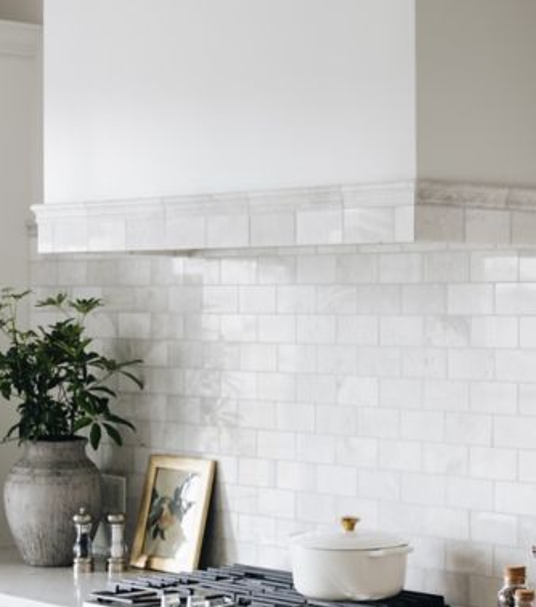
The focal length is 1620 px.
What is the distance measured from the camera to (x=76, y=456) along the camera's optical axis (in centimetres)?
463

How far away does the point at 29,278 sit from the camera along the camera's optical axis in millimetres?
5131

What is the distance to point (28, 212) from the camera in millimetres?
5105

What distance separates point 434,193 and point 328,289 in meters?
0.80

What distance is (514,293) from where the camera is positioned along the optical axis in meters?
3.81

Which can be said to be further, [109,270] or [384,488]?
[109,270]

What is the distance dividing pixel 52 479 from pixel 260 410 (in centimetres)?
65

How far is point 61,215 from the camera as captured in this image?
4315mm

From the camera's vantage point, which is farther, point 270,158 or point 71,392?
point 71,392

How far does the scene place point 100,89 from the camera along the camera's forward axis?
4205mm

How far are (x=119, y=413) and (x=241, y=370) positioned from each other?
551 millimetres

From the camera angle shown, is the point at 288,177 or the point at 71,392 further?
the point at 71,392

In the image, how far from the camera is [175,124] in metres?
4.01

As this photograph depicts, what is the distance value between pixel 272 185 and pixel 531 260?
63 cm

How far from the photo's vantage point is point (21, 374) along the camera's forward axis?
4.65 meters

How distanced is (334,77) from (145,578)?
4.69 ft

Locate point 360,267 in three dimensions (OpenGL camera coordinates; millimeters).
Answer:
(237, 93, -4142)

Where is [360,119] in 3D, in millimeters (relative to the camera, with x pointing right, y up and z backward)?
(203, 405, -3571)

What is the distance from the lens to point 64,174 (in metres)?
4.33

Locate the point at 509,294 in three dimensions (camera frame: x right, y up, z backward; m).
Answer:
(0.57, 0.02, -3.82)

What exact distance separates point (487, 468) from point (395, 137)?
87 cm
